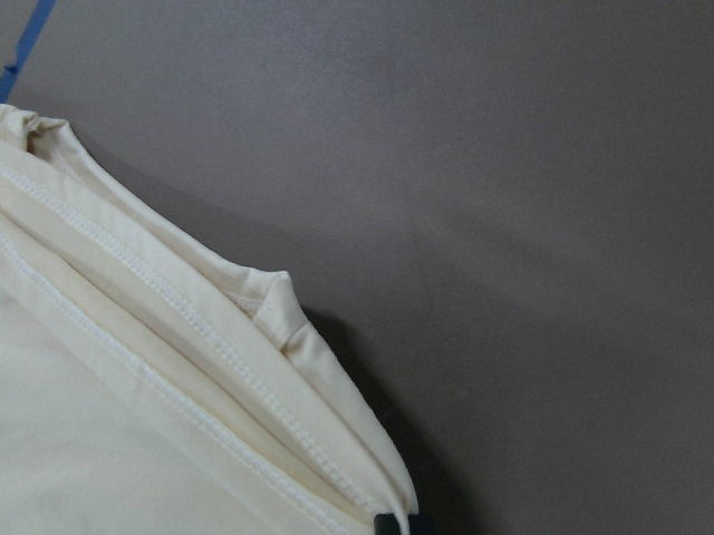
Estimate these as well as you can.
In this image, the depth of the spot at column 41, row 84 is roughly 26 cm.
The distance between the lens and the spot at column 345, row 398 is 18 cm.
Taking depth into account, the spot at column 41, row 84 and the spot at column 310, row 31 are 15 cm apart.
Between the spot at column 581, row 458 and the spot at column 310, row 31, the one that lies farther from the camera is the spot at column 310, row 31.
